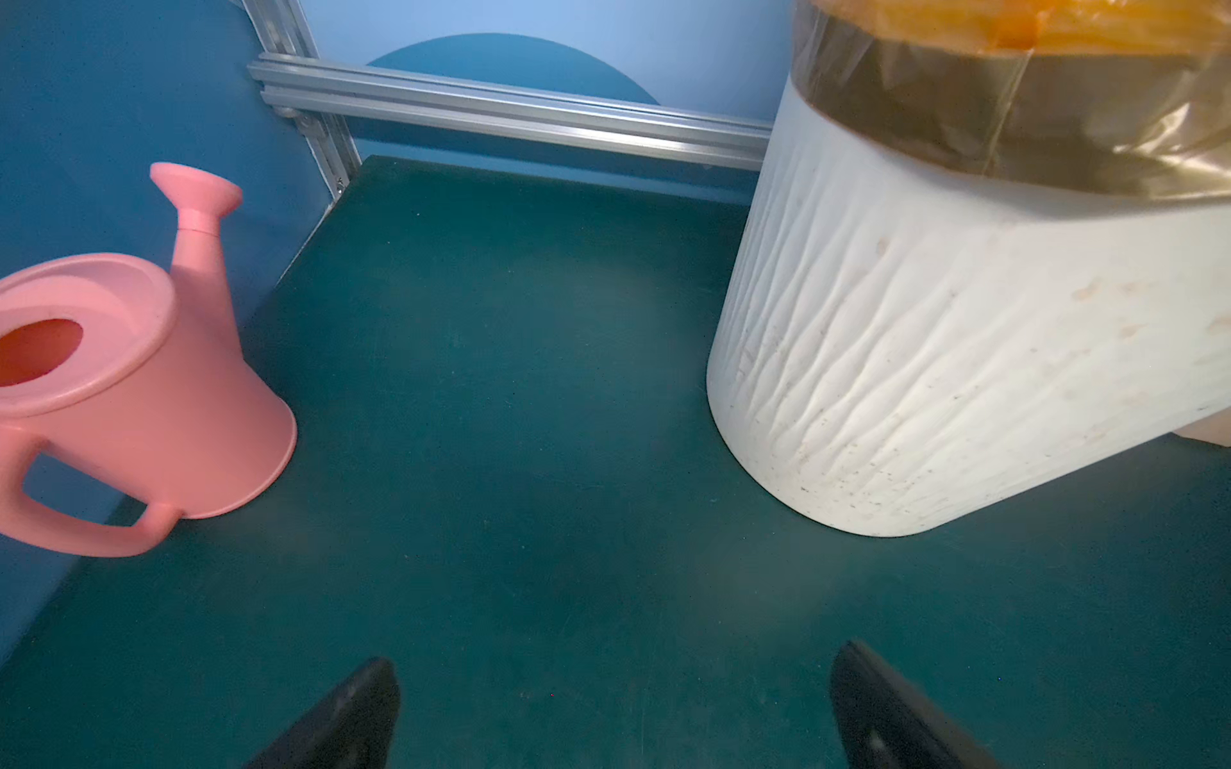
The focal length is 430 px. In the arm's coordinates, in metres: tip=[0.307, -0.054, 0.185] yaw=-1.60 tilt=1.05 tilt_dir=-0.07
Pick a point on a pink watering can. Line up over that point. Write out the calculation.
Pink watering can: at (134, 393)
Where the gripper would land: (575, 710)
Error right in the picture ≈ -0.213 m
Error up in the picture ≈ 0.115 m
Picture right, in the arm's axes = (cos(yaw), sin(yaw)) = (cos(-1.60), sin(-1.60)) = (-0.029, -1.000)
Picture up, in the arm's axes = (-sin(yaw), cos(yaw)) = (1.000, -0.029)
Move = error right × picture right + error up × picture up = -0.213 × (-0.029, -1.000) + 0.115 × (1.000, -0.029) = (0.121, 0.210) m
Goal = tip + move = (0.307, -0.054) + (0.121, 0.210) = (0.428, 0.156) m
Distance to move = √(0.121² + 0.210²) = 0.242 m
Lined up already (within 0.02 m)? 0.242 ≥ 0.02, so no
